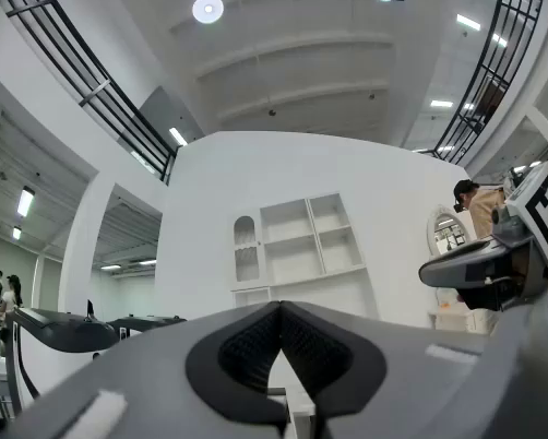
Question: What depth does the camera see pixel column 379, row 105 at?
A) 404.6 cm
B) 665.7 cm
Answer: A)

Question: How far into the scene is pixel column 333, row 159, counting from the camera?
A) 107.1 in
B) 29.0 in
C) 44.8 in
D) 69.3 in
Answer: D)

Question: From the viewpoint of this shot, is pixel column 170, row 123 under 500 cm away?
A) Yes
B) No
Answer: A)

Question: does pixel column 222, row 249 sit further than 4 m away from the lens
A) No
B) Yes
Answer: A)

